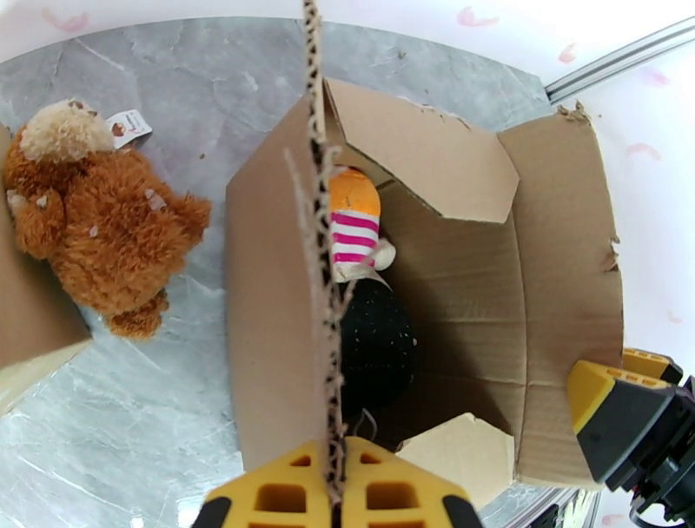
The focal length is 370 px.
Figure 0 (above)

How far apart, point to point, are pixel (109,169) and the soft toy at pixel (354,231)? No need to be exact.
0.16 m
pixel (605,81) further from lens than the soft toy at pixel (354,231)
Yes
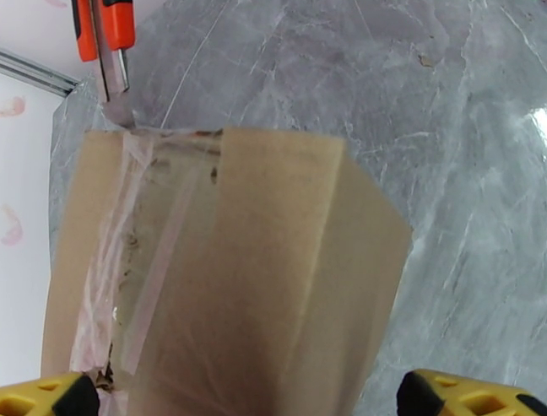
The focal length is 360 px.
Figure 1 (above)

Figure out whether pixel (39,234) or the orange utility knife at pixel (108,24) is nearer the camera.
The orange utility knife at pixel (108,24)
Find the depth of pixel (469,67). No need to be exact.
0.22 m
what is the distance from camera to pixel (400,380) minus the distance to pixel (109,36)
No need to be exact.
0.09 m
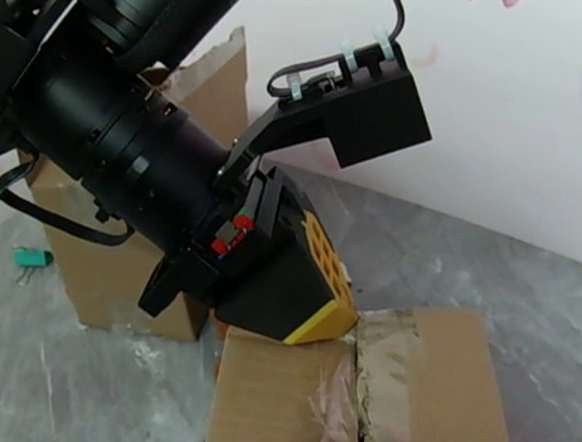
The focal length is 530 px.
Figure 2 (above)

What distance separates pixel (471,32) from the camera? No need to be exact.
0.50 m
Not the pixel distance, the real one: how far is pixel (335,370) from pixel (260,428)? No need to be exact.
0.05 m
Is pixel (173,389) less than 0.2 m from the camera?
No
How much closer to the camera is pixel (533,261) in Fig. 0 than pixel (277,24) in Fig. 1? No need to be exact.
0.13 m
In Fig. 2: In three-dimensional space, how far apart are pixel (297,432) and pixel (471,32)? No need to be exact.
0.44 m
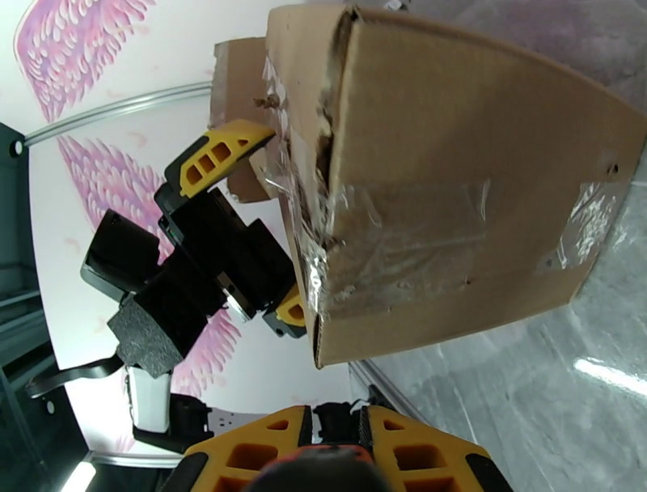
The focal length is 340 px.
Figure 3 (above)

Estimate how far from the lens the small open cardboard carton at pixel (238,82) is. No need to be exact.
0.39 m
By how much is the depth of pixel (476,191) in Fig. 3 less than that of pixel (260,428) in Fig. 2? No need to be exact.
0.13 m
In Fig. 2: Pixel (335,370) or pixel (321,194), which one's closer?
Pixel (335,370)
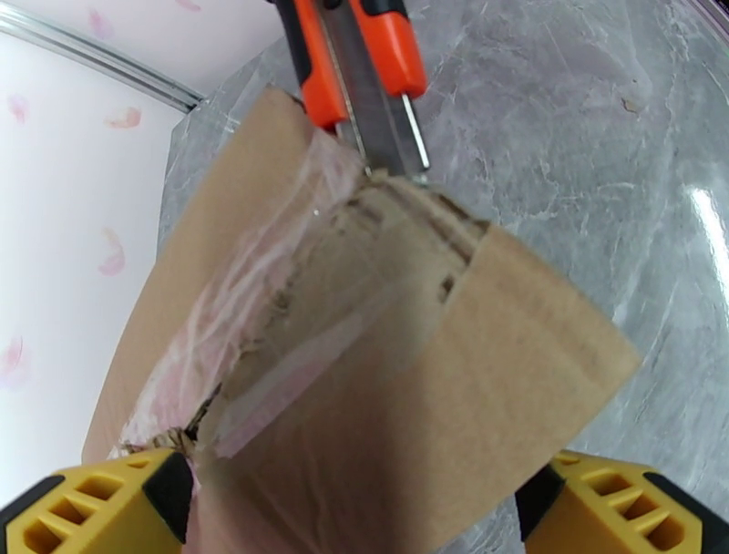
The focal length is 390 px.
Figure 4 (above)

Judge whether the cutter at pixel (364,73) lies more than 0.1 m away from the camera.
No
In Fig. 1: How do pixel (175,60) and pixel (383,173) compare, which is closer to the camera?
Pixel (383,173)
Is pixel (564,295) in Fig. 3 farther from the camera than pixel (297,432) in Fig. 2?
No
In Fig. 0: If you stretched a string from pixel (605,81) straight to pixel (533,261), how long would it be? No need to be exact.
0.58 m
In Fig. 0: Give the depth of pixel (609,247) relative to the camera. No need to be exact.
0.15 m
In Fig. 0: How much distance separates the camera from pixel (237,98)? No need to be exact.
0.31 m
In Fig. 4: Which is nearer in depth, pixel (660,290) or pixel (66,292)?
Pixel (660,290)
